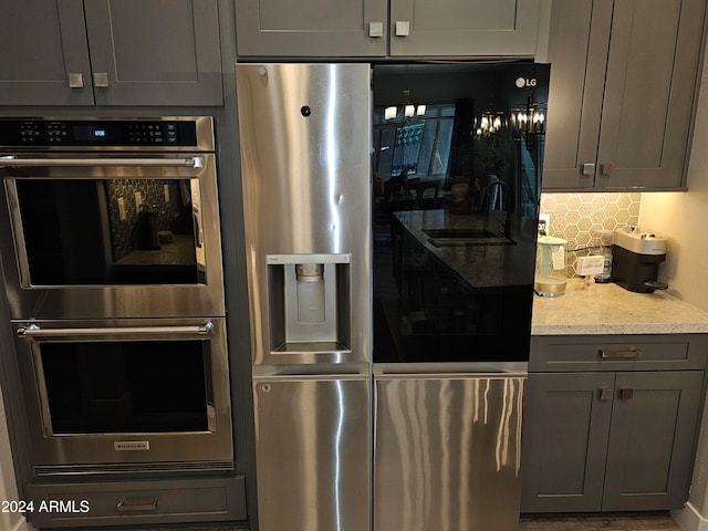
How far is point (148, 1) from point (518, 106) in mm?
1227

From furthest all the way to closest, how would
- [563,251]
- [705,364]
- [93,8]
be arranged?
[563,251]
[705,364]
[93,8]

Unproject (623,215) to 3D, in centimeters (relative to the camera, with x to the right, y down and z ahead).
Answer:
(129, -24, 249)

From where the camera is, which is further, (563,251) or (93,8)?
(563,251)

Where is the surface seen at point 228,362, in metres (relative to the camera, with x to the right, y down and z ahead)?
(-0.47, 0.36, 1.93)

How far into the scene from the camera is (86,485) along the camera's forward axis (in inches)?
79.3

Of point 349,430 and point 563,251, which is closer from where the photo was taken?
point 349,430

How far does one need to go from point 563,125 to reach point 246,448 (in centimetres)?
179

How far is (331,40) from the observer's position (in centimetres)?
170

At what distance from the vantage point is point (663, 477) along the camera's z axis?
209 centimetres

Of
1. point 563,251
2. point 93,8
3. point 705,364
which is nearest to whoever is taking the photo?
point 93,8

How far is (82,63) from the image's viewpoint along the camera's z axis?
1712 millimetres

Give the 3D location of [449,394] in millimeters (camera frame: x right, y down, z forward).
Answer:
(336, 453, 1820)

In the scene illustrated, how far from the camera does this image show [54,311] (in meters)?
1.87

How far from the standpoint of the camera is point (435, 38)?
1.71 m

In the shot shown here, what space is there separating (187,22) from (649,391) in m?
2.15

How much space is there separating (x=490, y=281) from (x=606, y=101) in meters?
0.94

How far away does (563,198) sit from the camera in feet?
8.04

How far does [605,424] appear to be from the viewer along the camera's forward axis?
2.04 m

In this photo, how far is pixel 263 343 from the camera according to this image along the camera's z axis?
5.79 feet

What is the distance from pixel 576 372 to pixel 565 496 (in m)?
0.54

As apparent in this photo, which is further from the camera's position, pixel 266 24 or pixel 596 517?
pixel 596 517

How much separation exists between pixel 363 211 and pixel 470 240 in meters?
0.36
